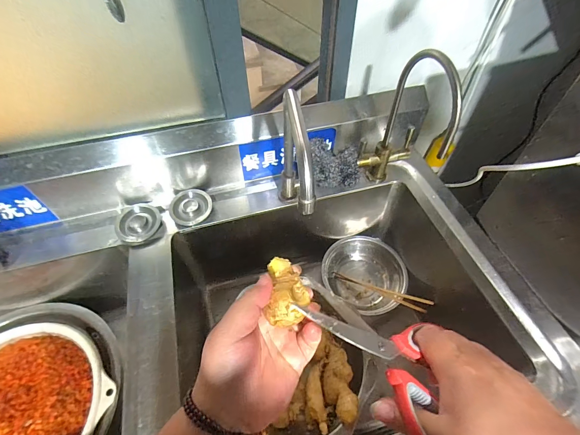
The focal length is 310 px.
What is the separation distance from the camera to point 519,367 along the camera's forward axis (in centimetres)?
46.8

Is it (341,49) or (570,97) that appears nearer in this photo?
(570,97)

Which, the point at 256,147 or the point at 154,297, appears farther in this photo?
the point at 256,147

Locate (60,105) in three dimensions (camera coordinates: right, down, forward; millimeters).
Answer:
(-421, -204, 559)

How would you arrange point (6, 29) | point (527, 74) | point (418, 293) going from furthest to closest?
point (527, 74) → point (418, 293) → point (6, 29)

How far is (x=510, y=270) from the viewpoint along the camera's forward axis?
52.4cm

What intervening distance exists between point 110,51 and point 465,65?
2.296ft

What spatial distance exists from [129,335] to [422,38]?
738 mm

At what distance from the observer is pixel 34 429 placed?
51.7cm

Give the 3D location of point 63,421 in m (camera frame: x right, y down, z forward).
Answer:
(-0.390, 0.352, 0.527)

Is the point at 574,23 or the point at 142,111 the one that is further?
the point at 574,23

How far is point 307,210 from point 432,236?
14.61 inches

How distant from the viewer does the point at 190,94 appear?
594mm

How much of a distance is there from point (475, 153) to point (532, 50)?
35.8 centimetres

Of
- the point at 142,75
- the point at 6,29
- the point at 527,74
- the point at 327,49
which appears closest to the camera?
the point at 6,29

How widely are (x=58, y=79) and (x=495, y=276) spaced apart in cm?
82.0

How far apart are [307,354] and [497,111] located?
3.184 feet

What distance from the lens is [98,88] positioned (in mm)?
557

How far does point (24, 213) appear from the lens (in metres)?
0.565

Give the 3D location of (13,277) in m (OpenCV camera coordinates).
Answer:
(-0.508, 0.110, 0.562)

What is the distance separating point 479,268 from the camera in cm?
54.1

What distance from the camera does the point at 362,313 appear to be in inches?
27.43

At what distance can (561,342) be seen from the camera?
46.1 centimetres
